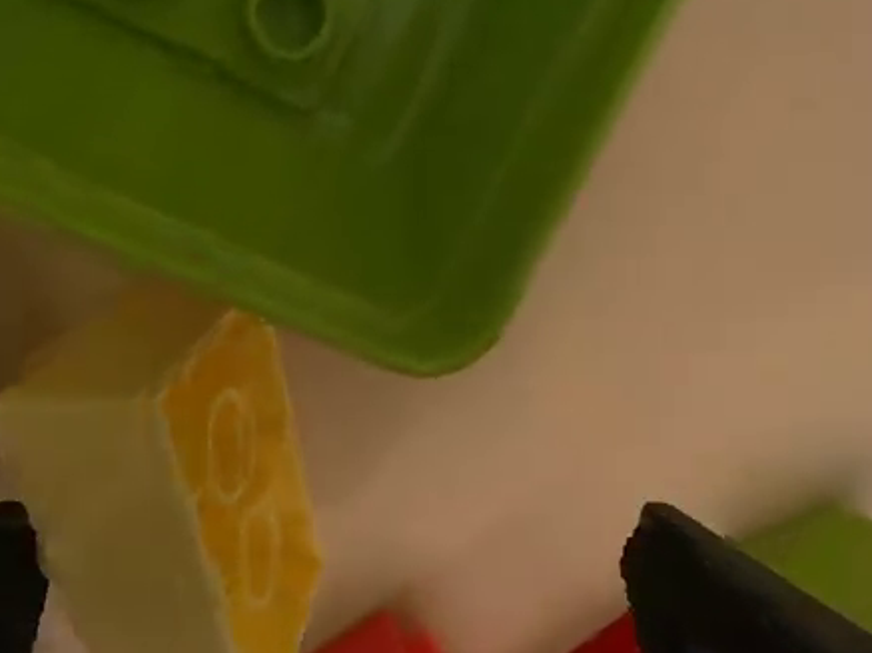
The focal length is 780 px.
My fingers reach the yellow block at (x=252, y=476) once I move 0.3 in left, 0.5 in up and 0.1 in back.
